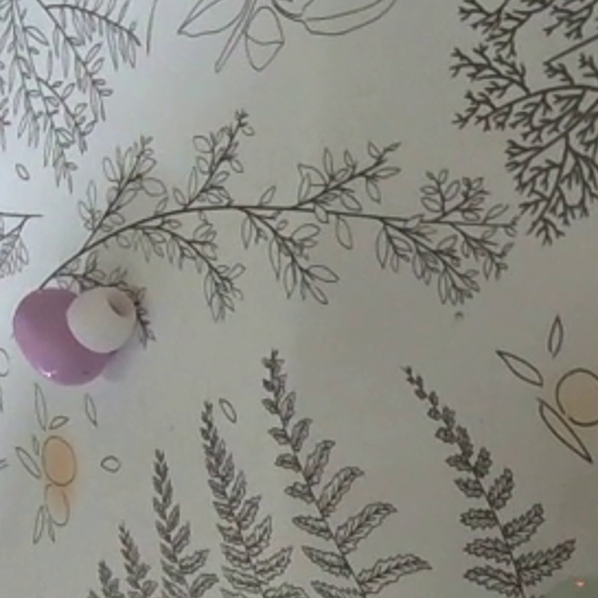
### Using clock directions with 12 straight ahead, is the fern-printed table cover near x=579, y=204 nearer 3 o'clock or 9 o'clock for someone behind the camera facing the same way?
3 o'clock

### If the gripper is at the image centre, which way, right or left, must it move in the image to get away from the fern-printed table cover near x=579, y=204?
left

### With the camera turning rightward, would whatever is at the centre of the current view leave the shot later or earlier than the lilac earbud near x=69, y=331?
later

